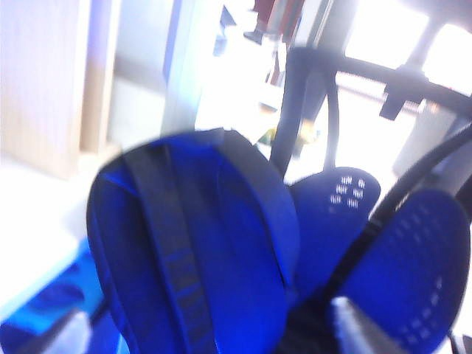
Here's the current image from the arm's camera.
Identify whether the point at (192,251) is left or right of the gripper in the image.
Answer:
left
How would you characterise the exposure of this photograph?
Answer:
Overexposed, with washed-out bright areas
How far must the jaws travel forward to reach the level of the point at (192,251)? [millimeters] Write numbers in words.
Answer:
two hundred eighty-one millimetres
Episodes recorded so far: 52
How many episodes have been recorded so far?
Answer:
So far, 52 episodes have been recorded.
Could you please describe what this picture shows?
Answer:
The picture shows rounded, deep blue objects with dark strap-like bands and a dark frame behind them, set against a very bright indoor background.
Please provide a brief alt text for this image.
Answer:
Blue objects with dark straps in a bright room
